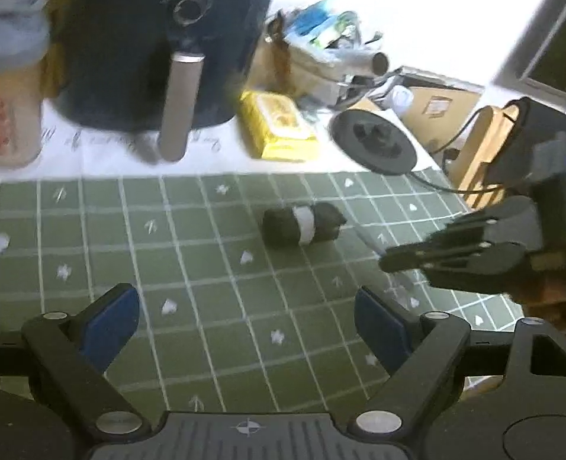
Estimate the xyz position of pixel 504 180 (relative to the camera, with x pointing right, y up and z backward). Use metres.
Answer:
(0.440, 0.089, -0.790)

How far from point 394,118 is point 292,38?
0.984 feet

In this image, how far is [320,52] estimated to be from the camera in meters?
0.55

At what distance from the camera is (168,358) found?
14.81 inches

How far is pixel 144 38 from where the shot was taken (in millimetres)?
417

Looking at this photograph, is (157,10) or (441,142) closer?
(157,10)

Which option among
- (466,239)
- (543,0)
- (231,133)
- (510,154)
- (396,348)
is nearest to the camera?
(396,348)

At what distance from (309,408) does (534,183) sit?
27.8 cm

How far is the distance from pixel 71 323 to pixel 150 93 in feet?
1.42

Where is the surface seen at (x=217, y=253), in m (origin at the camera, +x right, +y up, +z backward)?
(-0.070, -0.025, -0.469)

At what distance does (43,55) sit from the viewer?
0.35 metres

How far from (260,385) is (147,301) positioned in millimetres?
133

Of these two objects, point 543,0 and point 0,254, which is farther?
point 543,0

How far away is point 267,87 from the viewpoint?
0.69 metres

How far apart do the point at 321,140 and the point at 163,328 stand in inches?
15.59

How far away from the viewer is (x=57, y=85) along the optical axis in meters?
0.52

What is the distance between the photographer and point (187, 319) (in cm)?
40.9

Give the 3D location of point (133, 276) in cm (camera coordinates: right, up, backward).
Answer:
(-14.6, -4.8, -41.4)

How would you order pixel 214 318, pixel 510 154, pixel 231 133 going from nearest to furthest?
pixel 214 318
pixel 231 133
pixel 510 154

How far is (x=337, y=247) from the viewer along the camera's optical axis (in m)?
0.54

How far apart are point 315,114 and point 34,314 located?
0.52m

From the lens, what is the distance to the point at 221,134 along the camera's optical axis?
59.4cm

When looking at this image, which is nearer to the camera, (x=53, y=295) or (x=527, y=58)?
(x=53, y=295)
